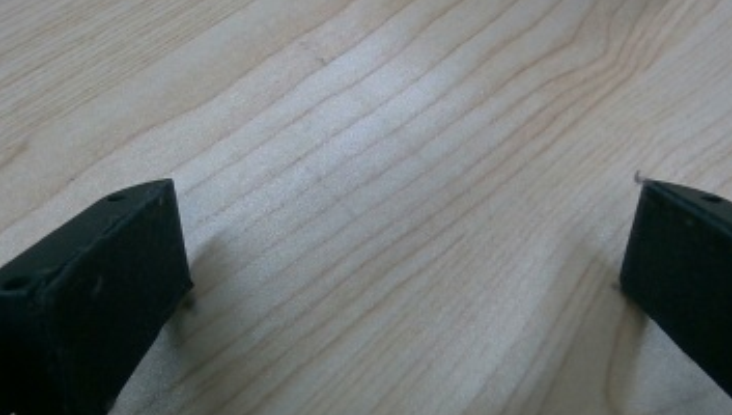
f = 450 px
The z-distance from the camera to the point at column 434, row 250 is 10 cm.
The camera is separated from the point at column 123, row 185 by 11 cm.
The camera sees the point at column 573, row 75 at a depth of 12 cm.
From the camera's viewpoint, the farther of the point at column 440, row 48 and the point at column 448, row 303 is the point at column 440, row 48.
